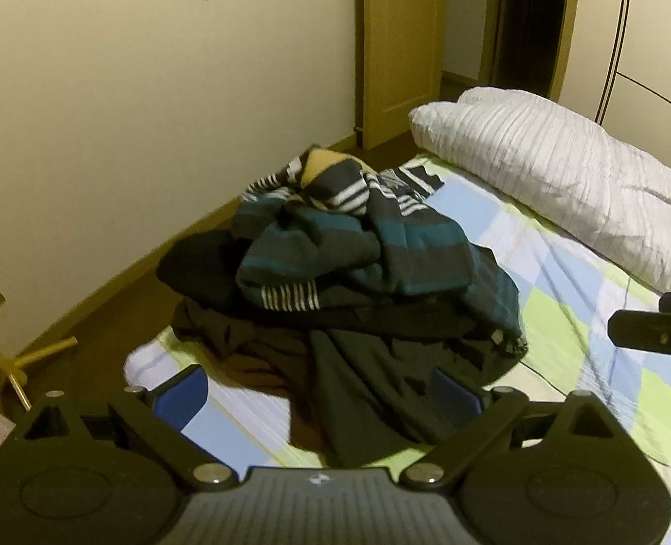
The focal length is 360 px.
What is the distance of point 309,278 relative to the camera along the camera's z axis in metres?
0.367

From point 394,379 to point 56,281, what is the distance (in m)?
1.055

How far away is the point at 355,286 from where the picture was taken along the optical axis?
0.383m

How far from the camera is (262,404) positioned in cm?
41.1

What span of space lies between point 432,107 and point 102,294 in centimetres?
116.2

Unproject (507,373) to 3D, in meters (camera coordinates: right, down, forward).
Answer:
(0.250, 0.143, 0.474)

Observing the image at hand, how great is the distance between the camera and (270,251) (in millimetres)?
378

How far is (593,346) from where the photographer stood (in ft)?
1.650

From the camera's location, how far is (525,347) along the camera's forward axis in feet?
1.496

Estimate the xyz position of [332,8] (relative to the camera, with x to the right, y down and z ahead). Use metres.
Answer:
(-0.004, -0.985, 1.104)

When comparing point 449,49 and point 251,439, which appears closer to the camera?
point 251,439

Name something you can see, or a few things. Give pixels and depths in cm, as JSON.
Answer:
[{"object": "bed", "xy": [584, 360], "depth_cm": 48.6}]

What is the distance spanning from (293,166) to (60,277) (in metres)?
0.951

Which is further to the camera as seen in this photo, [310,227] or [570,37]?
[570,37]

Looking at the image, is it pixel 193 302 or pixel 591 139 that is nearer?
pixel 193 302

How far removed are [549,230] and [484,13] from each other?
78.62 inches

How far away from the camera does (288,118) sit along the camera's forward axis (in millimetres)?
1286

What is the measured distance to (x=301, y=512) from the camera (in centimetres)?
5.0
